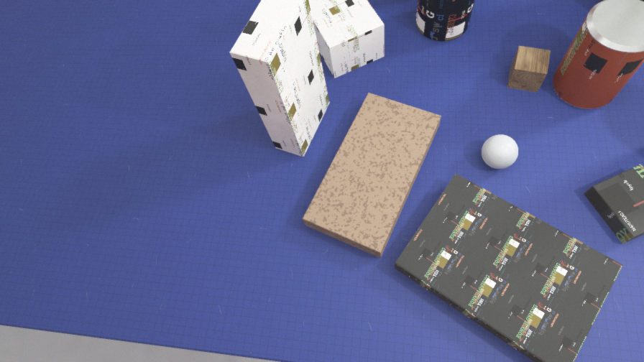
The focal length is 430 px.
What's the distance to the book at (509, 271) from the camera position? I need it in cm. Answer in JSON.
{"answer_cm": 43.6}
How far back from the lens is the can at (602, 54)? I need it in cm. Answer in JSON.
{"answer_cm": 44.7}
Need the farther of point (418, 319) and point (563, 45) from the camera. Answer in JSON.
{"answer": "point (563, 45)"}
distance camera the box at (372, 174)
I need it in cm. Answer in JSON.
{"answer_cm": 50.2}
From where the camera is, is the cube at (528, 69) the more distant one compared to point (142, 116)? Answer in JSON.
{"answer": false}
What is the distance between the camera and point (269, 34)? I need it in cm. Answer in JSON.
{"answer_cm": 39.8}
